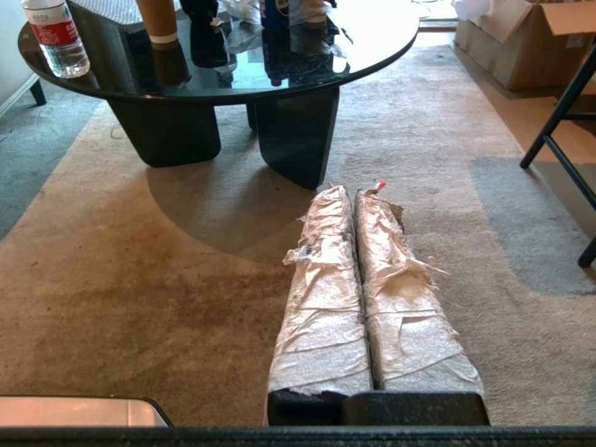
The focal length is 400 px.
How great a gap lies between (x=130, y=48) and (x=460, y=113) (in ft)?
3.754

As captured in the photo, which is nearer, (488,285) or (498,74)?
(488,285)

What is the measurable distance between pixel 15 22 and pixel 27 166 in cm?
45.7

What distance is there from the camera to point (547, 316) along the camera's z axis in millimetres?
863

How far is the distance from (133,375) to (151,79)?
57.2cm

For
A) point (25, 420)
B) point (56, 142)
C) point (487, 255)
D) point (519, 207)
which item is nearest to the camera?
point (25, 420)

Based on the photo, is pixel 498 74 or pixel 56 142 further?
pixel 498 74

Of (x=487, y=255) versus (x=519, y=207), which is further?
(x=519, y=207)

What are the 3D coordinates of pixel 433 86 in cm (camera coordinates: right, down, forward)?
(56.0, -56.5, 164.0)

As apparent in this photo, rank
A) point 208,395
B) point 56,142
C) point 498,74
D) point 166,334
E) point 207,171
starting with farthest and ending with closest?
point 498,74 → point 56,142 → point 207,171 → point 166,334 → point 208,395

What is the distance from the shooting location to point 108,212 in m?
1.147

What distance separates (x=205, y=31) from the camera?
0.935m

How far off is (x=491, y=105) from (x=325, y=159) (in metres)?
0.857

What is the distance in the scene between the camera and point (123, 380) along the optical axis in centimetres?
80.1

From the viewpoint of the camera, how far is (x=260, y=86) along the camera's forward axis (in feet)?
2.383

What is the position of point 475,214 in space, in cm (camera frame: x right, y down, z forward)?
(49.4, -2.4, 109.7)

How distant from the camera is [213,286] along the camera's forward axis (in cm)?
95.0

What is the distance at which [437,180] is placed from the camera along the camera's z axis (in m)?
1.203

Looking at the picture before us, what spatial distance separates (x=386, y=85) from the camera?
1647 millimetres

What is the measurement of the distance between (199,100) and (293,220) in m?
0.473

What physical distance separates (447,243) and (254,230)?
50.8cm

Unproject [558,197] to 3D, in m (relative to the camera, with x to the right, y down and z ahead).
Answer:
(0.764, -0.077, 1.142)

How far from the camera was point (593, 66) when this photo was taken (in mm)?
978
